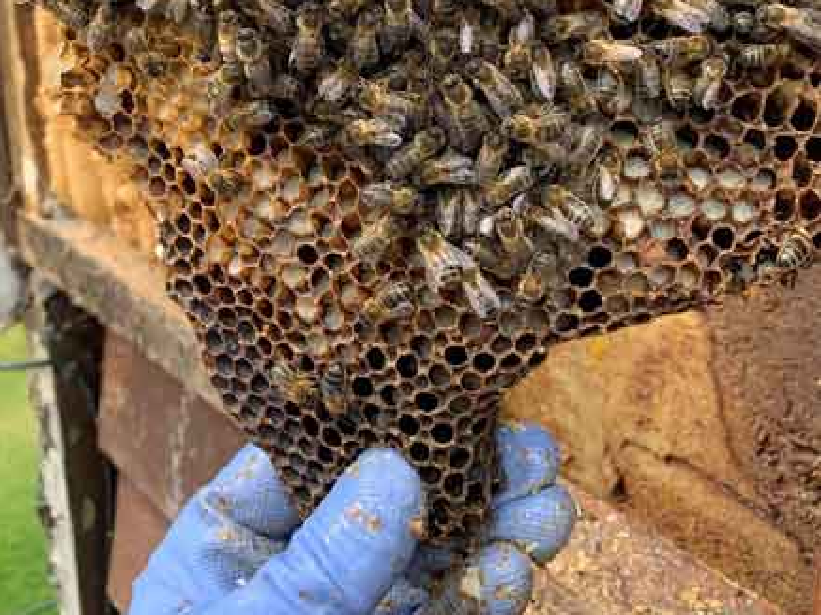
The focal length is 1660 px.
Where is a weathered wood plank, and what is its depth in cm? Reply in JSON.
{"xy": [116, 292], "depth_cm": 74.8}
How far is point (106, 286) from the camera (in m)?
0.755
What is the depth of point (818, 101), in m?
0.451
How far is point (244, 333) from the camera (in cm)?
49.5
